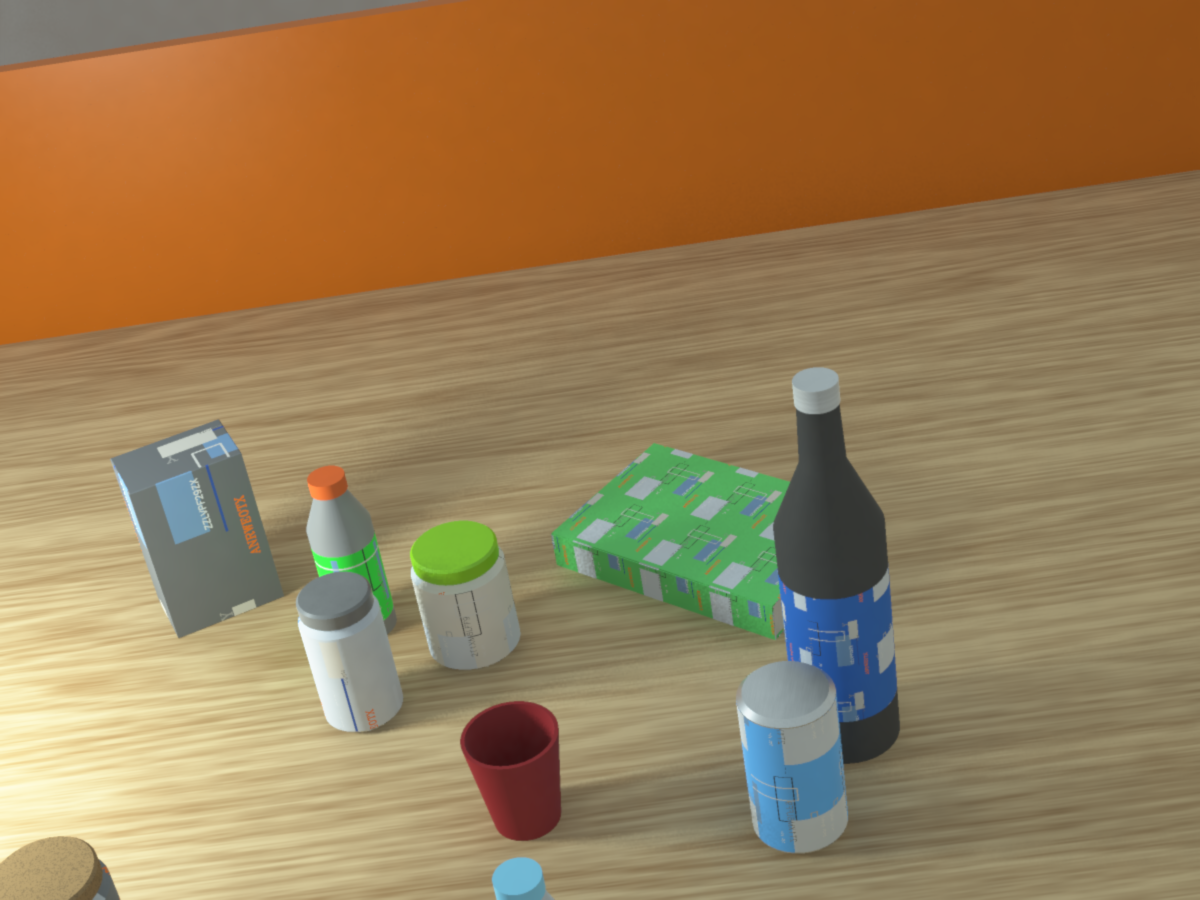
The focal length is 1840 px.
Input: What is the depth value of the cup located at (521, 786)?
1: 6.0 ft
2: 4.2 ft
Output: 2
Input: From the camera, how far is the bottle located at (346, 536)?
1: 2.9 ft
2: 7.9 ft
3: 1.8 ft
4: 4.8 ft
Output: 4
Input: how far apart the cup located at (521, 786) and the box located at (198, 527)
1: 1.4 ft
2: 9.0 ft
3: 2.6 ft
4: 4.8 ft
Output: 1
